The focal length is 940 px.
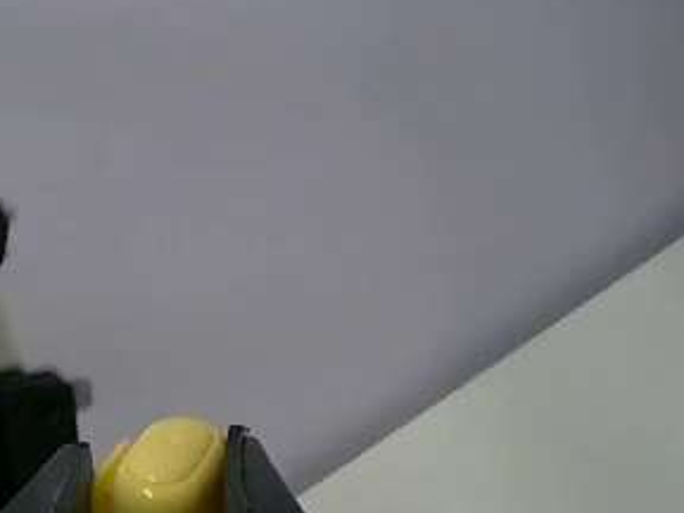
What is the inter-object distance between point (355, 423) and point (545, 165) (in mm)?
250

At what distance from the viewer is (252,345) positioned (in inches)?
29.19

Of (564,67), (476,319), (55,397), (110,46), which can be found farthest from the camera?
(476,319)

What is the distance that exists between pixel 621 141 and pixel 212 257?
0.307 m

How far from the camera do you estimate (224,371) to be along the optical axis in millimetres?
746

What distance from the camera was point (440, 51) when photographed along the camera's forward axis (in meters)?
0.681

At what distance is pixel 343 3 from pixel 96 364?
1.077 feet

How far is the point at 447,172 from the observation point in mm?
712

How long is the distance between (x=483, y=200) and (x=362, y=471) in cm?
22.9

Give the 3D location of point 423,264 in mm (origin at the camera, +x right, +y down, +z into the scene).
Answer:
(60, 7, 735)

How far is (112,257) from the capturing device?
70.0 centimetres

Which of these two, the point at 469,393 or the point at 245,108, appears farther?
the point at 469,393

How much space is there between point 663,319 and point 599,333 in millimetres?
46

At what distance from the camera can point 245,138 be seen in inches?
26.88

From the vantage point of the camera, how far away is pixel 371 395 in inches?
30.31

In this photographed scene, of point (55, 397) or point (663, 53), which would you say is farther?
point (663, 53)

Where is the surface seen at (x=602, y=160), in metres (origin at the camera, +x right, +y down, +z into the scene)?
(0.185, -0.068, 0.724)

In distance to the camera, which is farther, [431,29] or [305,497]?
[305,497]

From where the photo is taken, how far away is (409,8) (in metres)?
0.668

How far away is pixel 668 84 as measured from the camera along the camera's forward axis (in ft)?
2.331

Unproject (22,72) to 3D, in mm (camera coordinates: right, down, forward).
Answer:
(-223, -129, 642)

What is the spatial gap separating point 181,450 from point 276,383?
628 millimetres

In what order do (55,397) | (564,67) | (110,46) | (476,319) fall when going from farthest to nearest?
(476,319)
(564,67)
(110,46)
(55,397)
